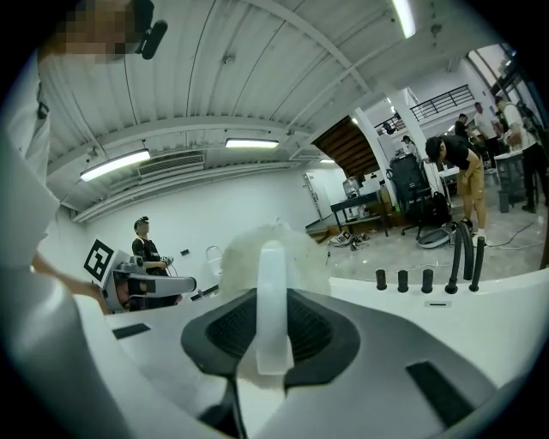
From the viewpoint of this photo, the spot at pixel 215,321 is 0.068 meters away.
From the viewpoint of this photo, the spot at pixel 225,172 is 2.716 meters away.
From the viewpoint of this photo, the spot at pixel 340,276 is 1.535 meters away.
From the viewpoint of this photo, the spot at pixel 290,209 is 3.992 meters away.
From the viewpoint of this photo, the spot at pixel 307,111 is 2.111 meters away.
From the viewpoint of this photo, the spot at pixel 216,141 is 2.135 meters away.
